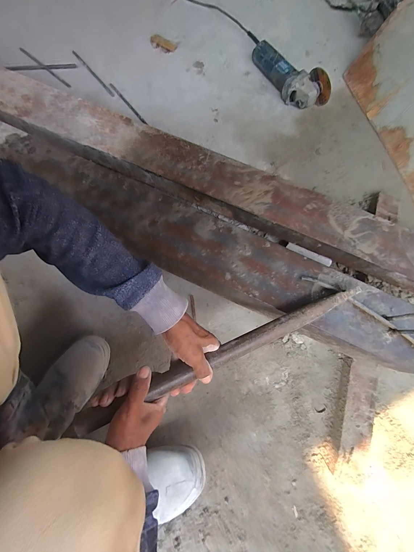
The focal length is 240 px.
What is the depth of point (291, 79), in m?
0.705
